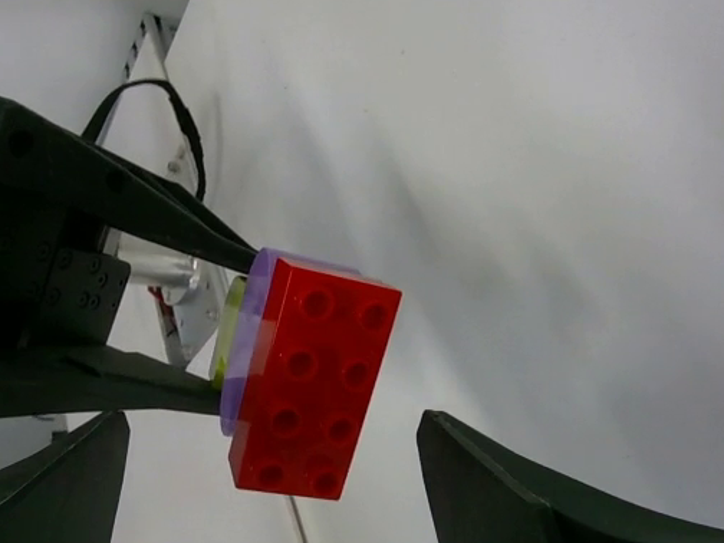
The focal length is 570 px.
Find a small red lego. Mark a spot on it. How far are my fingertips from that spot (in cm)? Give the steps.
Where the fingertips would meet: pixel (272, 424), depth ≈ 14.9 cm
Small red lego: pixel (328, 319), depth ≈ 14.3 cm
Forward = object depth − fingertip depth = 14.3 − 14.9 = -0.6 cm
Right of the fingertips ≈ 1.4 cm
Down from the fingertips ≈ -2.7 cm
Distance = √(forward² + right² + down²) = √((-0.6)² + 1.4² + (-2.7)²) = 3.1 cm
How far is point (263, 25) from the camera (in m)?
0.458
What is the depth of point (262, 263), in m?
0.177
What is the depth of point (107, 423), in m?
0.134
